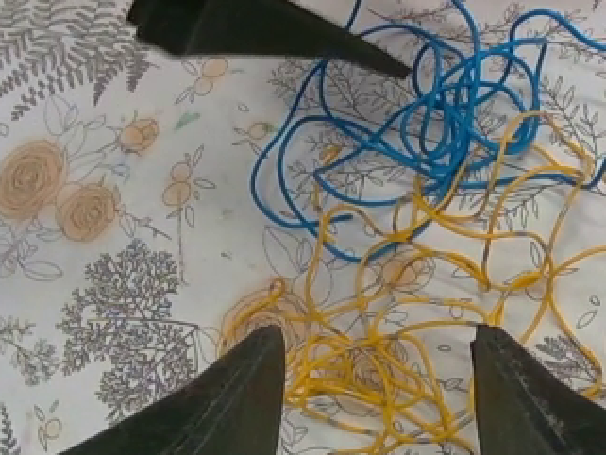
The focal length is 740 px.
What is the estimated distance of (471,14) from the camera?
11.49 inches

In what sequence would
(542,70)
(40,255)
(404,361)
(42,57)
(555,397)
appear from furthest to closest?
(42,57)
(40,255)
(542,70)
(404,361)
(555,397)

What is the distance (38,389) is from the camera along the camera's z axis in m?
0.30

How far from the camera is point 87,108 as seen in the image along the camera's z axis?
35.0 centimetres

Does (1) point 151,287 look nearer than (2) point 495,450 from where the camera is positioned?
No

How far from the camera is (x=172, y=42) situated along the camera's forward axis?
0.16m

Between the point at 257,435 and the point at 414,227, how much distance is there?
15.2 centimetres

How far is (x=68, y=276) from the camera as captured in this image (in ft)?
1.03

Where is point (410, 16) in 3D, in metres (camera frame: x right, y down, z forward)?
(0.044, -0.086, 0.303)

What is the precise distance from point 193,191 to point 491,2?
14.1cm

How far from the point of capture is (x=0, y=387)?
1.002 feet

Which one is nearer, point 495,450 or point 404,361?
point 495,450

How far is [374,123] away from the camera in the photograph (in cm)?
28.8

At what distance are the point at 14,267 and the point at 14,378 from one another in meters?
0.05

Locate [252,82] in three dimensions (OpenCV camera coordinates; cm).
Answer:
(-2.1, -6.1, 32.0)

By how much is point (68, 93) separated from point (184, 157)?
0.261 feet

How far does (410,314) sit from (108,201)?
0.472 feet

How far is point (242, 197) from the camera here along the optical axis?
0.978ft

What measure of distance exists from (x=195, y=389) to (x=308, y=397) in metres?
0.15

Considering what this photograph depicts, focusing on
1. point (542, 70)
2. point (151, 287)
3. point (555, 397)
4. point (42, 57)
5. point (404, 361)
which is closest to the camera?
point (555, 397)

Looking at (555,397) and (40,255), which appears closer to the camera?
(555,397)

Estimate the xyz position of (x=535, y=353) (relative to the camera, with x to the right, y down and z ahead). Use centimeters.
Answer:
(7.4, 4.1, 23.0)

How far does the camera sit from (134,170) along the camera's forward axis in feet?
1.06
